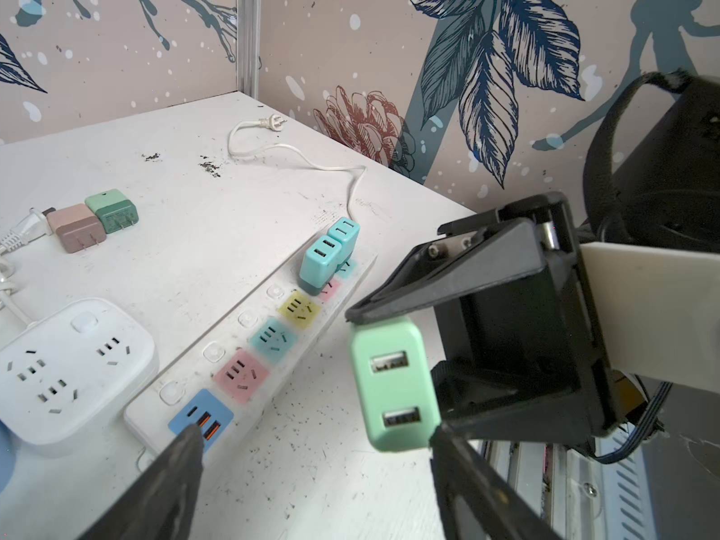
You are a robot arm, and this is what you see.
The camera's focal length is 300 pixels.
### To stop the plug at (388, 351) from being pushed sideways into the white power strip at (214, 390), which side of the plug should a stopper go on, left or right, as the camera sees it?
left

### If the robot's leftward approach in the camera view was meant to end in line with the white power strip, which error did it make, overshot or stopped short?
stopped short

### Rebuilding this photo as paper cutout layers, should the white power strip be placed behind the plug?
yes

